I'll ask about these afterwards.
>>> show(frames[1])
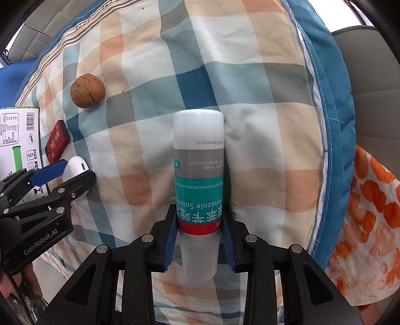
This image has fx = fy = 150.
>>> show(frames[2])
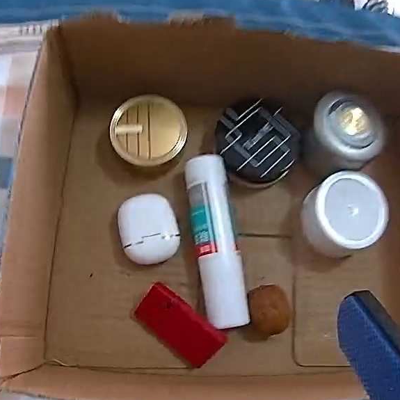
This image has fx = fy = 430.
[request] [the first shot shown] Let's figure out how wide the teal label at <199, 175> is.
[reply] 0.029 m
